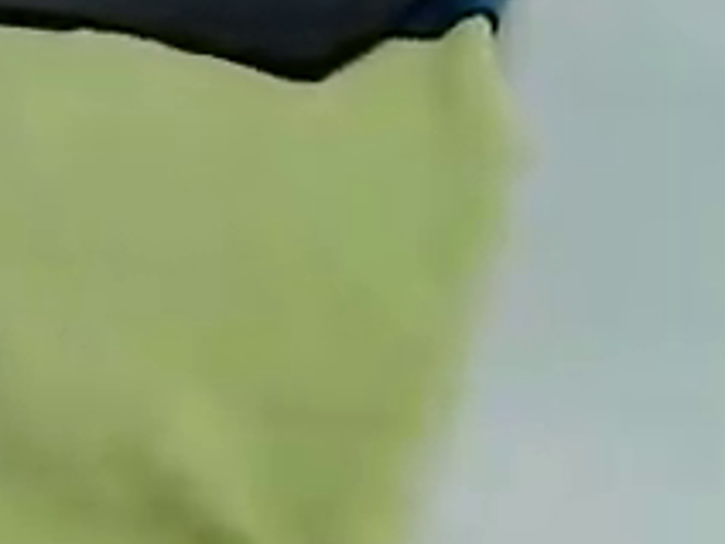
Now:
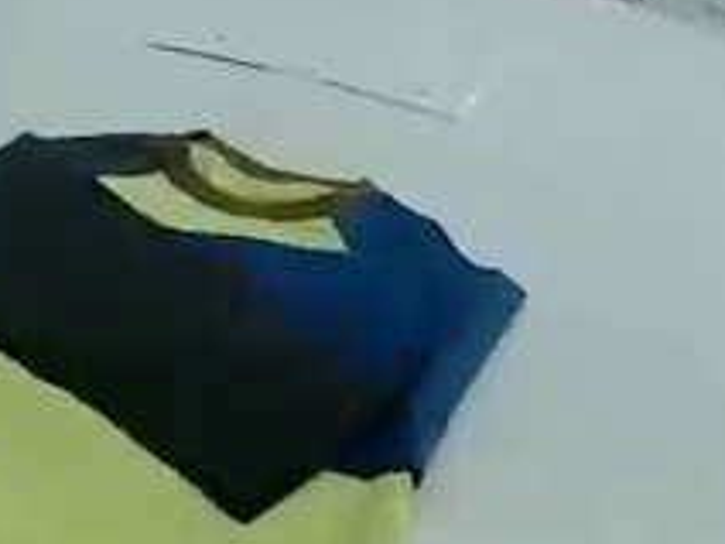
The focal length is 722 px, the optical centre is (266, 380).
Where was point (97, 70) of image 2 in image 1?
out of view
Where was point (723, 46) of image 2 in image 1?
out of view
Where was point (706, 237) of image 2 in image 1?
out of view
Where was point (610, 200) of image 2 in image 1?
out of view
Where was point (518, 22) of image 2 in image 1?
out of view
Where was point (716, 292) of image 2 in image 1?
out of view
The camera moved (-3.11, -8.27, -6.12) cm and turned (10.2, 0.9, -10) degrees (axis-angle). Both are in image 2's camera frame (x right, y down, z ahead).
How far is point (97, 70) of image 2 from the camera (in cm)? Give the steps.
Same point in image 1: out of view, so can't triangulate
Depth ~ 57.1 cm
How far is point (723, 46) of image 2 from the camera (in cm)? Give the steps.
Same point in image 1: out of view, so can't triangulate
Depth ~ 79.0 cm
